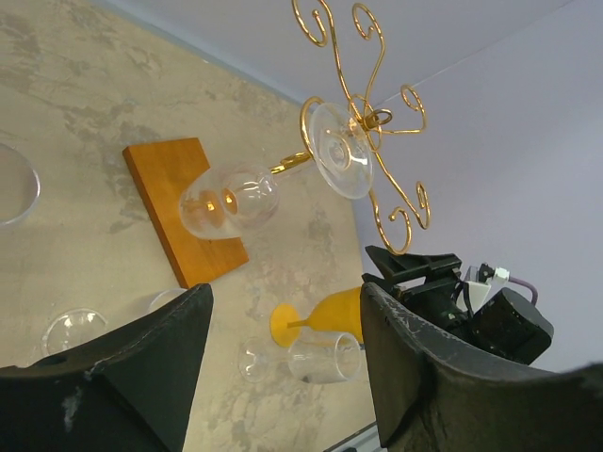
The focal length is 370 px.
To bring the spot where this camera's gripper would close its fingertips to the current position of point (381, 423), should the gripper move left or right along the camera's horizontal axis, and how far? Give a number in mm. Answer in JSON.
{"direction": "right", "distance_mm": 31}

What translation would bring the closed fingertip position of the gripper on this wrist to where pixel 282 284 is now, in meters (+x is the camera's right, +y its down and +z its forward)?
(-0.035, 0.076, 0.515)

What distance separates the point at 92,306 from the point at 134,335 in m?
0.398

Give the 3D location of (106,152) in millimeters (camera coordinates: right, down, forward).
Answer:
(-264, -102, 481)

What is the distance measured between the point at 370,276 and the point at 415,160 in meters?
0.424

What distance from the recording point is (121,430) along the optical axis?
0.073 m

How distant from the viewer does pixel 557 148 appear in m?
0.691

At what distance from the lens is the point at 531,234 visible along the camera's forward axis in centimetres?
70.8

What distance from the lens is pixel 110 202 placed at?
0.467 m

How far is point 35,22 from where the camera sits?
0.455 meters

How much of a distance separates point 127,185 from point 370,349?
1.516 ft

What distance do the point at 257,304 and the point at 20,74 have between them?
43.9cm

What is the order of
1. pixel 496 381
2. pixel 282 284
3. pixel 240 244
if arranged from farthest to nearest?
pixel 282 284, pixel 240 244, pixel 496 381

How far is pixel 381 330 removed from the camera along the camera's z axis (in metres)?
0.110

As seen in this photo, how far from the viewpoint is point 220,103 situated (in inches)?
26.14

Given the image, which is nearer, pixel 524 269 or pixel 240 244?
pixel 240 244

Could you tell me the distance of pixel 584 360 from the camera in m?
0.644

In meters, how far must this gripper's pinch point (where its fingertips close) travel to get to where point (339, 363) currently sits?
0.338

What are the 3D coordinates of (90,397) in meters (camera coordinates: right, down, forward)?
(-0.037, 0.029, 0.062)

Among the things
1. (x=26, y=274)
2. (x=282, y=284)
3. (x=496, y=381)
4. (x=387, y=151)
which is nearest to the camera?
(x=496, y=381)

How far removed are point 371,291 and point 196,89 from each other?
60.0 cm

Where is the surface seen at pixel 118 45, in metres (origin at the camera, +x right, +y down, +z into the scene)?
(-0.277, -0.270, 0.534)

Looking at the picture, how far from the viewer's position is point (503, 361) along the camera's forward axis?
75 millimetres

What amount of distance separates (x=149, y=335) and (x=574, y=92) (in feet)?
2.785

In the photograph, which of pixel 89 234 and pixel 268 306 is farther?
pixel 268 306

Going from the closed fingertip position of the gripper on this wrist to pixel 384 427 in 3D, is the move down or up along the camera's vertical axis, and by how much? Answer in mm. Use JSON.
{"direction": "down", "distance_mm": 32}
